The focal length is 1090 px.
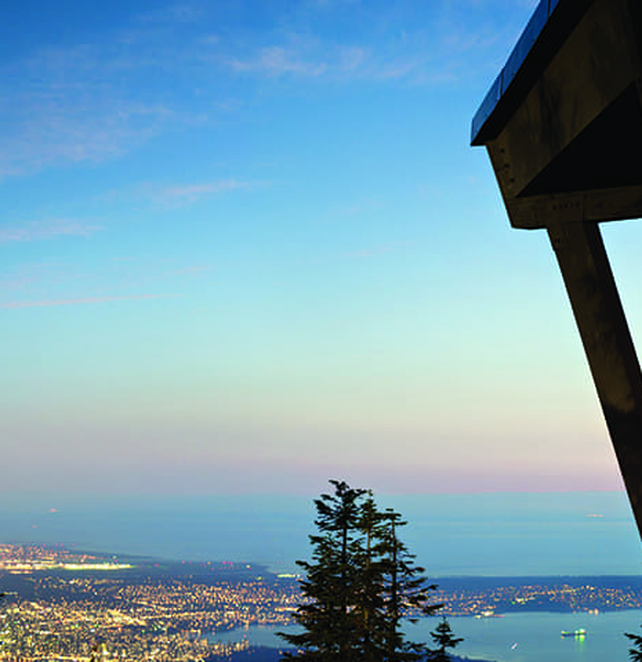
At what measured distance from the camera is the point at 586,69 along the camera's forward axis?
809 centimetres

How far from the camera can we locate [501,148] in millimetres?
10688

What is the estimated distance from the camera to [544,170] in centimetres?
967

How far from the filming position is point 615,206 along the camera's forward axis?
33.3 ft

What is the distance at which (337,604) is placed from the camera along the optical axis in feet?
152

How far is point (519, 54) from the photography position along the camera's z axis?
9239mm
